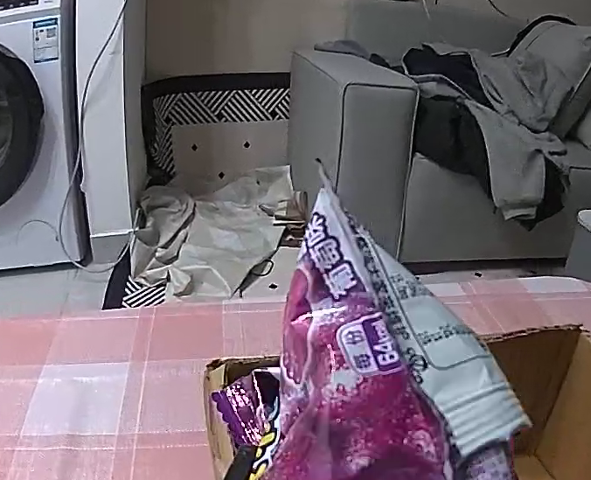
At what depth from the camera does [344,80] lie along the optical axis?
5.461ft

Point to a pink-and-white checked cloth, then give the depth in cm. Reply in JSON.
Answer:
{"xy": [37, 437], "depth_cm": 39.2}

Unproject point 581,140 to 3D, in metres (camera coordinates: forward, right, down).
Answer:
(2.136, 1.248, -0.486)

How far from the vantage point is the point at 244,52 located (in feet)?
7.828

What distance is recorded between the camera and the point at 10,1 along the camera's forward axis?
1.529 metres

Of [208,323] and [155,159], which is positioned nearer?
[208,323]

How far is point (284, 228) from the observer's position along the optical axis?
2183 millimetres

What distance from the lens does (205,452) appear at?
38.9cm

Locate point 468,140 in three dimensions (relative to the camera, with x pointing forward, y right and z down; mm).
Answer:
(1701, 558, -342)

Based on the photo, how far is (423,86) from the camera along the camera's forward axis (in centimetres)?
186.1

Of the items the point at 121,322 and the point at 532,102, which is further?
the point at 532,102

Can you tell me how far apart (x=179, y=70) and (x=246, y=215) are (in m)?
0.761

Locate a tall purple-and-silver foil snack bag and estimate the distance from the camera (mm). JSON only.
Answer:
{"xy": [387, 463], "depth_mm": 83}

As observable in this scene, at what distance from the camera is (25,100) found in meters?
1.644

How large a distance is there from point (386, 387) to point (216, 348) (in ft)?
1.462

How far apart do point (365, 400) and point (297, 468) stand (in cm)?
1.8

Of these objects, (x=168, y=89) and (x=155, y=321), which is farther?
(x=168, y=89)

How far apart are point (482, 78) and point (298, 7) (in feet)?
2.918

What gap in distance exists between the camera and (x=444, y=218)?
1.728 m
